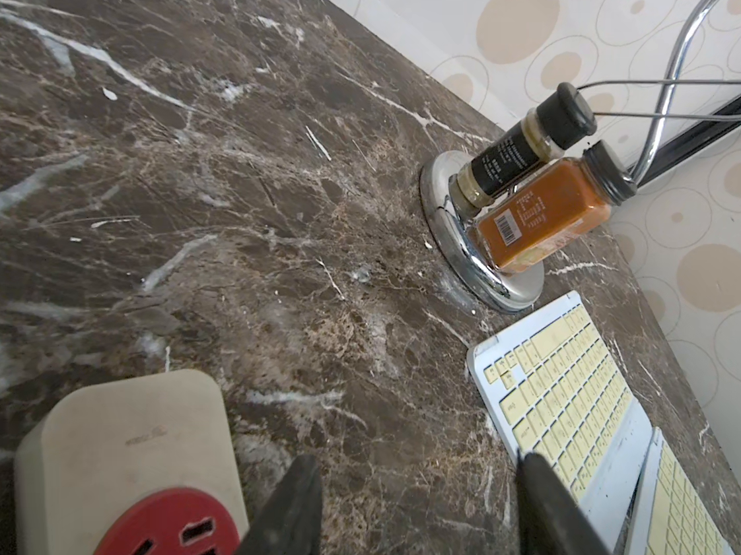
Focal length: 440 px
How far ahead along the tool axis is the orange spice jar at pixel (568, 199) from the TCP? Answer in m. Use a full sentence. The along-axis distance from the fingertips to the orange spice jar at pixel (568, 199) works out to 0.211 meters.
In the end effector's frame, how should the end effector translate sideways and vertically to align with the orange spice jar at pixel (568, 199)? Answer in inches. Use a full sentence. The sideways and vertical offset from the gripper's axis to the orange spice jar at pixel (568, 199) is 4.0 inches to the right and 1.2 inches down.
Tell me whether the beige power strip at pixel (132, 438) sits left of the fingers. Yep
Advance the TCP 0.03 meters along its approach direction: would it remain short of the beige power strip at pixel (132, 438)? Nope
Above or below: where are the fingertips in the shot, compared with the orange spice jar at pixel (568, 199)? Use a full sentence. The fingertips appear below the orange spice jar at pixel (568, 199) in the shot.
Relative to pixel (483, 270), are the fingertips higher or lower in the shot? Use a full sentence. The fingertips are lower in the shot.
